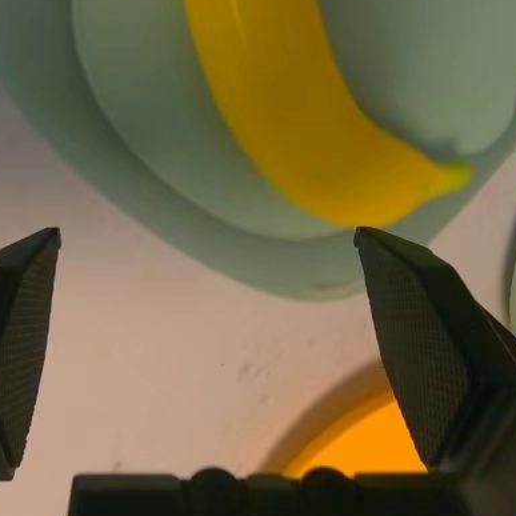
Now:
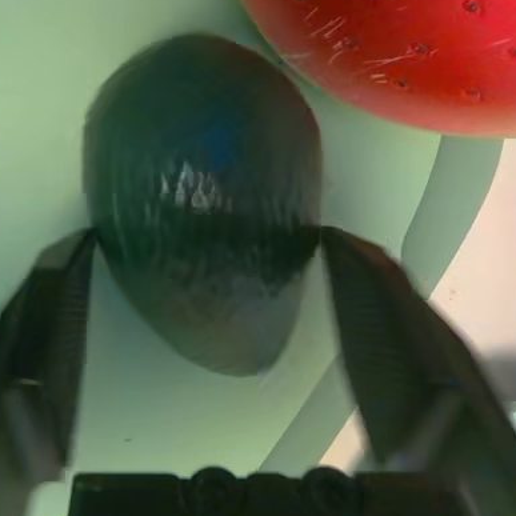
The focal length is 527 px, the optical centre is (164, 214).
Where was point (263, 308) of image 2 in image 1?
out of view
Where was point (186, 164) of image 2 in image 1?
out of view
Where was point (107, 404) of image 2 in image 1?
[434, 23]
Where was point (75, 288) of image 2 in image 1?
on the gripper
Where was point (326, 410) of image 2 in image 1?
out of view
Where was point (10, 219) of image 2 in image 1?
out of view
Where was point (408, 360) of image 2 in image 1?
on the gripper
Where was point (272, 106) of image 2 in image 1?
out of view
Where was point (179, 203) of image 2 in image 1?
out of view
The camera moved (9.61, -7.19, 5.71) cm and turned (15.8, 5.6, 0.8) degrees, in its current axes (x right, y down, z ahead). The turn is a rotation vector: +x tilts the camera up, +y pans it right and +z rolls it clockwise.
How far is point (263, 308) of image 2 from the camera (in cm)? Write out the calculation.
In image 1: out of view, so can't triangulate
Depth ≈ 12.0 cm
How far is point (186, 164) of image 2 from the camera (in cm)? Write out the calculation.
In image 1: out of view, so can't triangulate
Depth ≈ 10.9 cm
